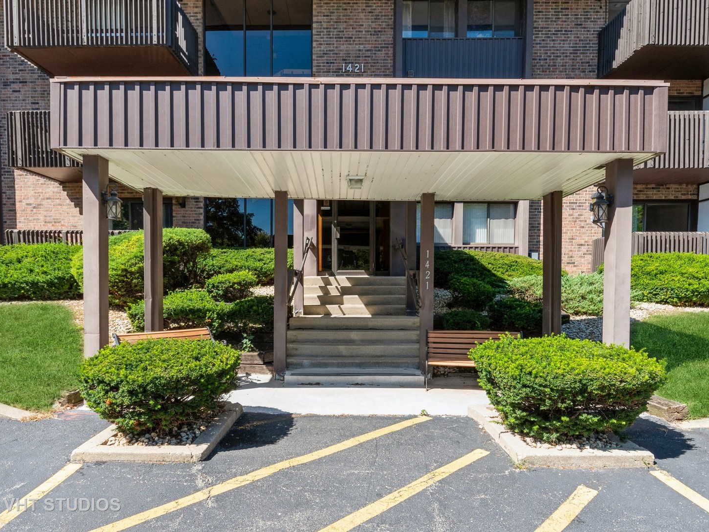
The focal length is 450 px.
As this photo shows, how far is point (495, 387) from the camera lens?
4.56 meters

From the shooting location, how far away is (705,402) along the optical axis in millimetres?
5466

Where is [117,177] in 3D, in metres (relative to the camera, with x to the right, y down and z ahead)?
(-3.44, -1.28, 6.37)

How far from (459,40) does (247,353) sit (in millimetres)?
10599

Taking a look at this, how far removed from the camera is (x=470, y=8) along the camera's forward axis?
13.0 m

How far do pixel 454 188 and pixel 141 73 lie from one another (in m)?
9.78

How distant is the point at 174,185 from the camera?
729cm

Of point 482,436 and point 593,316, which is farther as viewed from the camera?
point 593,316

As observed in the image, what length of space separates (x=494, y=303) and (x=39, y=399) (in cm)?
755

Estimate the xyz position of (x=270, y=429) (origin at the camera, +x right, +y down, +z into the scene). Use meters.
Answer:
(-0.91, 1.75, 4.77)

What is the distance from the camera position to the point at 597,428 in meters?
4.09

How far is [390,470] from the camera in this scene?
152 inches

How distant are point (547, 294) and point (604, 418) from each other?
13.1 feet

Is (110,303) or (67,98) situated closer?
(67,98)

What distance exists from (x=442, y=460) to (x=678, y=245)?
1150cm

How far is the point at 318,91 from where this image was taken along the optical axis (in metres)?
4.93

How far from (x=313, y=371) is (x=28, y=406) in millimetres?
3699

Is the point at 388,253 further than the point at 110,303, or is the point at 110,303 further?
the point at 388,253

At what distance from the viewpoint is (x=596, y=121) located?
5.01 meters

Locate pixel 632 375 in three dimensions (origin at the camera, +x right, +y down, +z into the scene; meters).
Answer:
(2.36, 0.93, 3.86)

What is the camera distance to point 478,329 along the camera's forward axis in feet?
25.0

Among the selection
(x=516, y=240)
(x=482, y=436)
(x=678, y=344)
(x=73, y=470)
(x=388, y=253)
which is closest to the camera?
(x=73, y=470)

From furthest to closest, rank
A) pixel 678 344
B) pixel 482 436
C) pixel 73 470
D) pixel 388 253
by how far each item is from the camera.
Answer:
pixel 388 253 > pixel 678 344 > pixel 482 436 > pixel 73 470
